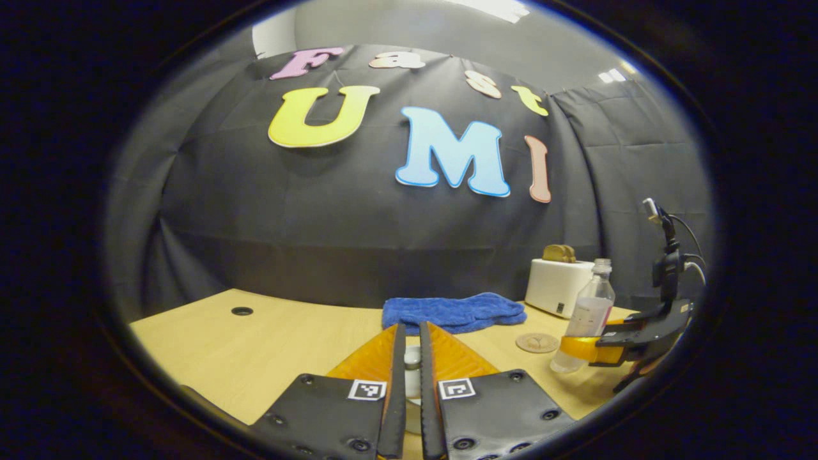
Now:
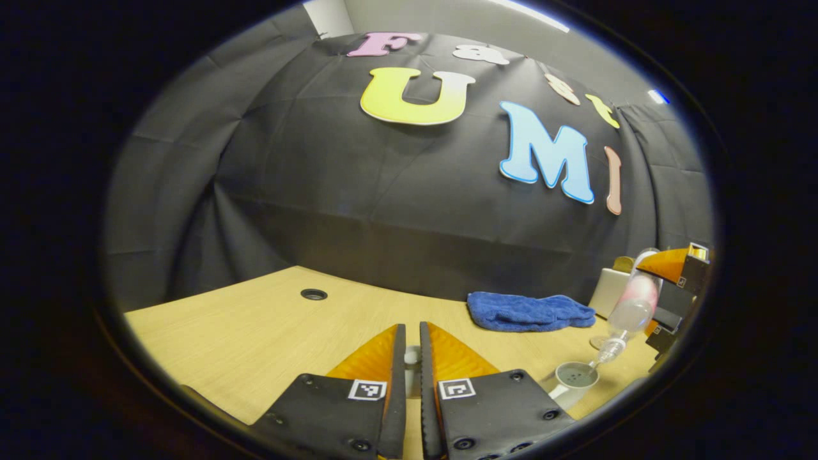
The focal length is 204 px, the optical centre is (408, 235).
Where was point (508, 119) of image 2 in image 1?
[409, 124]
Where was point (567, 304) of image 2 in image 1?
[494, 301]
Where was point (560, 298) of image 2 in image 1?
[486, 296]
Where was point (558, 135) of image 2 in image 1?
[465, 133]
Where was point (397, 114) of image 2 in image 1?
[297, 139]
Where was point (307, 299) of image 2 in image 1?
[238, 315]
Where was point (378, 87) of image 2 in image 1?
[286, 112]
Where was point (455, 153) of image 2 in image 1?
[354, 168]
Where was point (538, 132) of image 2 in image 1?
[441, 133]
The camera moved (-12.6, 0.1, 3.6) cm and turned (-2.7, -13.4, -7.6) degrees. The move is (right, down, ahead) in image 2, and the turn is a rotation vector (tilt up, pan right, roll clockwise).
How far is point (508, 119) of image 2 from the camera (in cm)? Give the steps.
Same point in image 1: (409, 124)
Lens distortion: too large to triangulate
Depth ≈ 46.3 cm
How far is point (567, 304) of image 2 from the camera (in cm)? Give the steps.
Same point in image 1: (494, 301)
Lens distortion: too large to triangulate
Depth ≈ 42.2 cm
